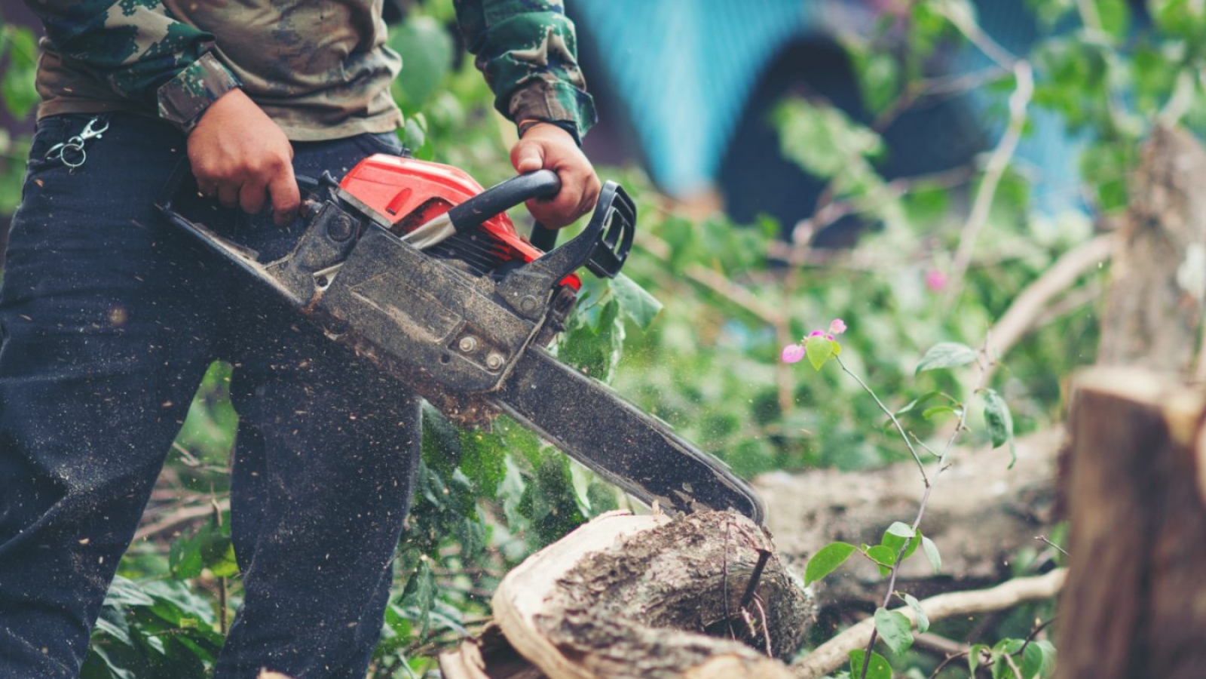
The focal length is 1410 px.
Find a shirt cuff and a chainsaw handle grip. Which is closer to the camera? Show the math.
Shirt cuff: pixel (554, 105), depth ≈ 174.8 cm
Chainsaw handle grip: pixel (504, 198), depth ≈ 153.7 cm
Compare the depths: 153.7 < 174.8
Closer to the camera: chainsaw handle grip
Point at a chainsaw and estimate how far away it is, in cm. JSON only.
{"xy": [473, 308], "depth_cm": 154.1}
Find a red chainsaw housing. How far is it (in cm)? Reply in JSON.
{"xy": [433, 200], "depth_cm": 156.9}
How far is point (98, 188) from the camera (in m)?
1.502
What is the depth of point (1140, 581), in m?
0.984
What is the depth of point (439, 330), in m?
1.544
